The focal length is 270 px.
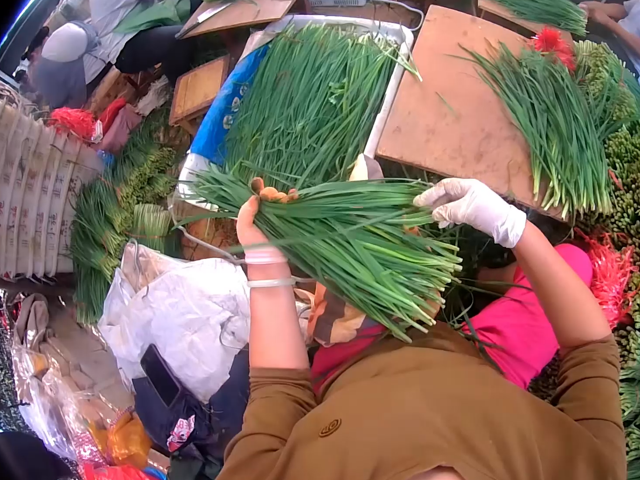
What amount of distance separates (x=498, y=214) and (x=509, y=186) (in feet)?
0.772

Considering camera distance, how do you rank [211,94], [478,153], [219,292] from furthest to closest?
[211,94] > [219,292] > [478,153]

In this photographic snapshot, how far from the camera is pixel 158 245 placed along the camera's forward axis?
0.833m

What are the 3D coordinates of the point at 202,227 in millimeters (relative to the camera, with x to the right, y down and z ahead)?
(-455, -48, 966)

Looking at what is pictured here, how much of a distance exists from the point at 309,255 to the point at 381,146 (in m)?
0.271

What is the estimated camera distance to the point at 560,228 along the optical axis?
455 mm

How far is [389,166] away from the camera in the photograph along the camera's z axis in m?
0.766

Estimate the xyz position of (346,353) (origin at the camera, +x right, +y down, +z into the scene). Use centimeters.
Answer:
(3.9, 18.6, 41.1)

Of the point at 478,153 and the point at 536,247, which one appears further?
the point at 478,153

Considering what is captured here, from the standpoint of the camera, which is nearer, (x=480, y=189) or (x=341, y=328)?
(x=480, y=189)

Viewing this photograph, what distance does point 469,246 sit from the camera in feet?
2.165

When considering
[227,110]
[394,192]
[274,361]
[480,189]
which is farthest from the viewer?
[227,110]

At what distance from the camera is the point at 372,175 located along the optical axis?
1.476 feet

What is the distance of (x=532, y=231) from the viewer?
241 millimetres

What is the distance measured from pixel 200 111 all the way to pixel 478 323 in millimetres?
981

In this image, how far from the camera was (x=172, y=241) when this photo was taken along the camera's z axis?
92.1 centimetres

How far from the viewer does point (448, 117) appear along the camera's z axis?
18.15 inches

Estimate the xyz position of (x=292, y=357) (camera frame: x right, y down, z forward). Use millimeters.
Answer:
(-42, 164, 349)

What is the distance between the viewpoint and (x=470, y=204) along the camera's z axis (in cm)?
28.8

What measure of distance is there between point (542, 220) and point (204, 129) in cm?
92.7

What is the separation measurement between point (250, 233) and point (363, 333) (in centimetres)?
22.9

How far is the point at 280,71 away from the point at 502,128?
0.601 m

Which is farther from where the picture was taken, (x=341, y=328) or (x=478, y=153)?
(x=478, y=153)
